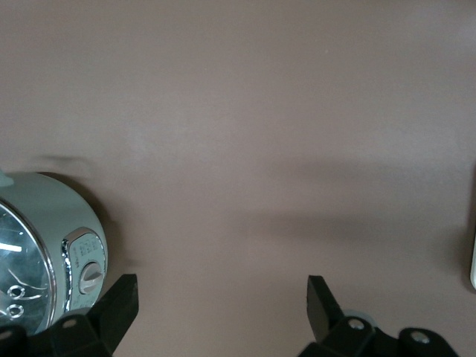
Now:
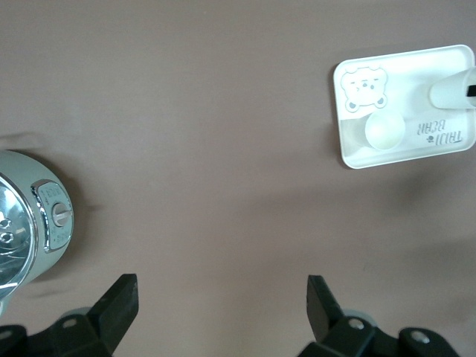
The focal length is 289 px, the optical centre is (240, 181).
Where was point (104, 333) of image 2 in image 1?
on the gripper
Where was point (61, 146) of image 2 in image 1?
[112, 182]
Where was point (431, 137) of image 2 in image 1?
out of view
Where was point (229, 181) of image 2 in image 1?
[306, 269]
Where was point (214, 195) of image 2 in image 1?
[282, 283]
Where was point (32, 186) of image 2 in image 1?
[64, 239]
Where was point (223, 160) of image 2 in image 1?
[305, 242]
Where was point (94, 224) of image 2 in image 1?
hidden
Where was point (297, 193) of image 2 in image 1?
[393, 306]
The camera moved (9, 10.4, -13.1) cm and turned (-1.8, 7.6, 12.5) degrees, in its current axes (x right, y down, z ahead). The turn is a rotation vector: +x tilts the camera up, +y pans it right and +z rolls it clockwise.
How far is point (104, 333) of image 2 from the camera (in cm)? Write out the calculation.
In image 1: it moves with the camera, so can't triangulate
Estimated depth ≈ 11.6 cm
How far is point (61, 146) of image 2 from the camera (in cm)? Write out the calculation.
In image 1: (112, 182)
Lens distortion: small
With the camera's turn undone = (112, 182) rotated by (1.8, -7.6, -12.5) degrees = (66, 207)
Disparity in y = 207 - 146 = 61 px
Pixels from centre = 207 - 181 = 26 px
Depth = (focal length · move down - pixels from centre · move ahead) / disparity = (289 · 10.4 - 26 · (-13.1)) / 61 = (3005.6 - (-340.6)) / 61 = 3346.2 / 61 = 54.9 cm
